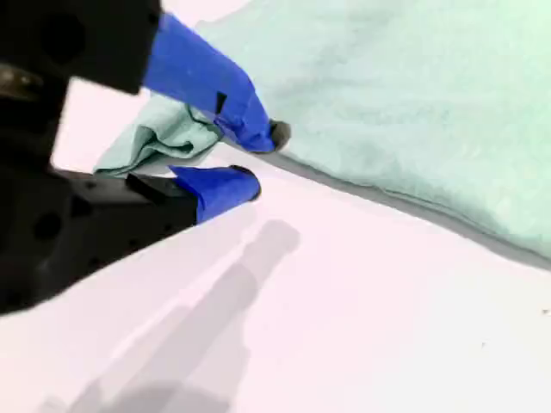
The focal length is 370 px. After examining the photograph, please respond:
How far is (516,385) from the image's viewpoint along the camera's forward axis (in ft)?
0.290

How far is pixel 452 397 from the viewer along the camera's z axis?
9.2 cm

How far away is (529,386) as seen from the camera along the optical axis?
87mm
